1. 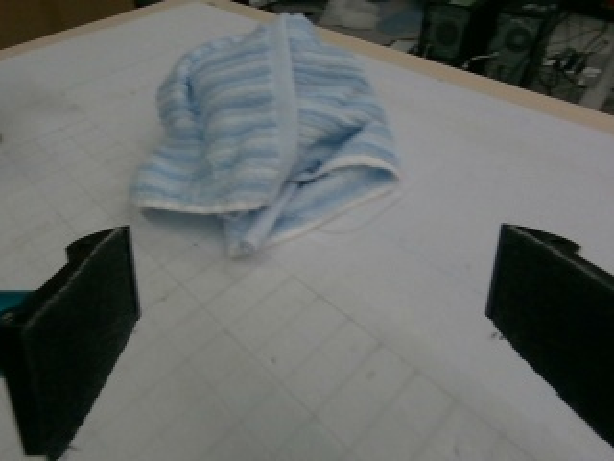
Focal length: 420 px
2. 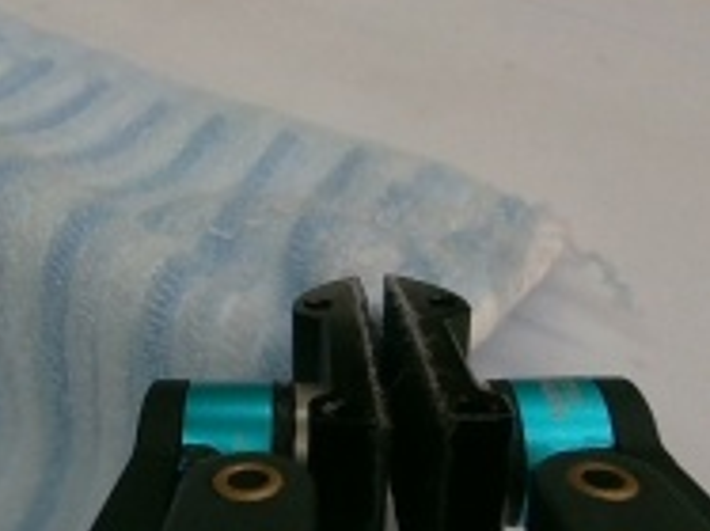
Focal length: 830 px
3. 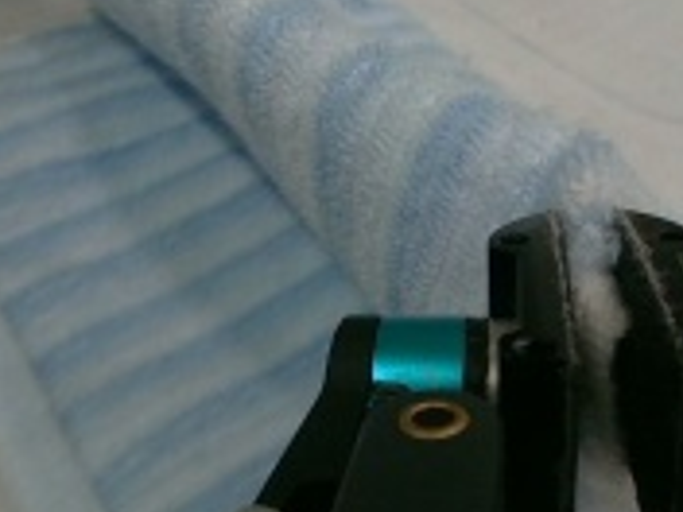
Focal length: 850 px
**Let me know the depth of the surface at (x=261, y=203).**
22.8 centimeters.

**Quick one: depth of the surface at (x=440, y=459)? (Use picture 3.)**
6.3 centimeters.

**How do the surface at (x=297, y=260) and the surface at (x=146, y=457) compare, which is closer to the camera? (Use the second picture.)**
The surface at (x=146, y=457).

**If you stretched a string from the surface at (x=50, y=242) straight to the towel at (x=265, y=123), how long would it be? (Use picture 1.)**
15.0 centimeters.

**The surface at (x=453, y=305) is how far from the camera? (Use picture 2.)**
9.9 centimeters.

